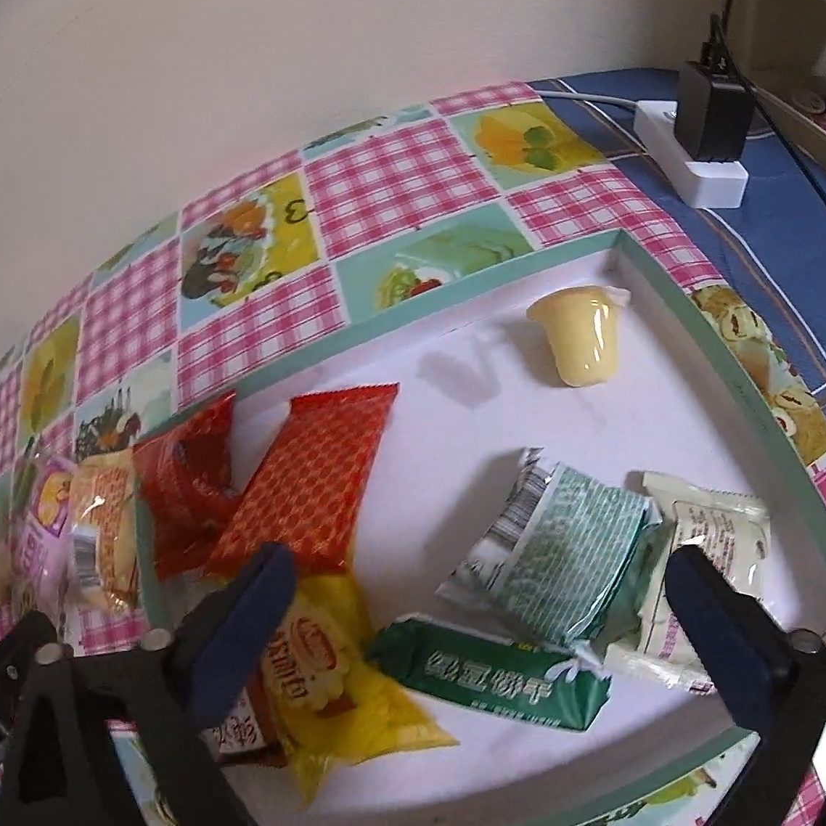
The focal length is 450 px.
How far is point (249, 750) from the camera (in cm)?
12.2
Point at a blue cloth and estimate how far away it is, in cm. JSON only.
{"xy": [796, 242], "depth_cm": 23.6}
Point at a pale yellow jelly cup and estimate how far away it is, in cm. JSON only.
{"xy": [578, 320], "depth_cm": 18.7}
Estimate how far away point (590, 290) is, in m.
0.189
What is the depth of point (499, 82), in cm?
34.8
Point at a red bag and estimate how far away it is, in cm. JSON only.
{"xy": [305, 493], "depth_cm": 15.4}
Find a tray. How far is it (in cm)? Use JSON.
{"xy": [482, 392], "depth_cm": 21.2}
